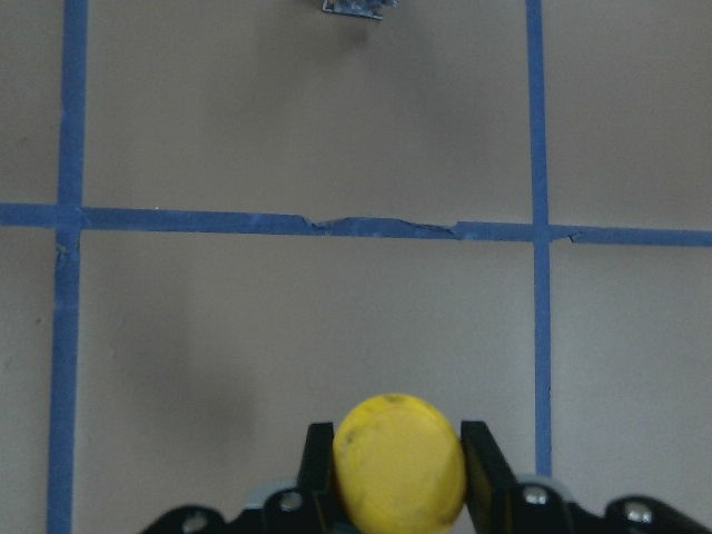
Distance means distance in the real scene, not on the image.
**dist the point at <564, 86> to the point at <491, 384>? Answer in a sentence.**
I get 0.176 metres.

**The point at <564, 86> vs the point at <228, 305>: is the first one farther from the camera?**
Yep.

**Pick the nearer of the point at <79, 267> and the point at <581, 397>. Answer in a sentence.**
That would be the point at <79, 267>.

**What depth does the camera see the point at <76, 239> at? Tell me briefly.**
About 0.231 metres from the camera.

**Using depth, how far is the point at <76, 239> from the point at <228, 305>? Tell me briefly.**
Close to 0.073 metres.

**Tell me if the point at <491, 384> is farther away than the point at <186, 199>.**
Yep.

**Between the point at <79, 267> and the point at <581, 397>, how far is it? Answer in a sentence.**
The distance is about 0.271 metres.

